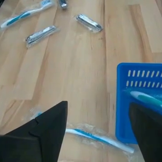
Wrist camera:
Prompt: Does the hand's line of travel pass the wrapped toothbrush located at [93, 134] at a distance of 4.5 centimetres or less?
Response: No

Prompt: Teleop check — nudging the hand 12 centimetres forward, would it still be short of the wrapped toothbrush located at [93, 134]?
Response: No

